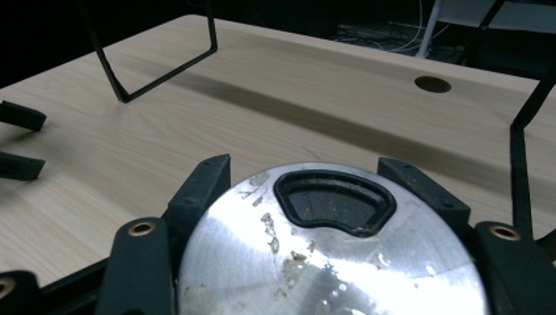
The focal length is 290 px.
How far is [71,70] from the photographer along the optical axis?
459 millimetres

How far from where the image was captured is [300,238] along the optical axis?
0.214ft

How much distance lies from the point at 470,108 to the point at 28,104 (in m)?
0.591

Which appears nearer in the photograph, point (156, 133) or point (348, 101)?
point (156, 133)

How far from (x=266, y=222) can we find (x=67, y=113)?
0.413 metres

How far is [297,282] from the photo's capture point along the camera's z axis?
5.7 cm

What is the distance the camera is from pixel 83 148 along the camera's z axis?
0.319 m

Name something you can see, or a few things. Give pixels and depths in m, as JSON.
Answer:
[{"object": "silver-lidded jar", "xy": [328, 256], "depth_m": 0.061}]

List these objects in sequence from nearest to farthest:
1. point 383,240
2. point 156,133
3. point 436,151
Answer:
1. point 383,240
2. point 436,151
3. point 156,133

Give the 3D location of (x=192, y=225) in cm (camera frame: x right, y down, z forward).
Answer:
(-2.2, 1.8, 7.4)

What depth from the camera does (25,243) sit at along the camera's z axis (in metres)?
0.232

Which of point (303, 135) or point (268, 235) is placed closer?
point (268, 235)

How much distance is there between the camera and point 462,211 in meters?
0.073

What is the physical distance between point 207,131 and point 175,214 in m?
0.272

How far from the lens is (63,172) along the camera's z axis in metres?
0.292

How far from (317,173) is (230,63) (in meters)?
0.423

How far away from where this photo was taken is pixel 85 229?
242mm

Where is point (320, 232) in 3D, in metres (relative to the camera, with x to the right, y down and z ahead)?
(0.010, 0.018, 0.066)
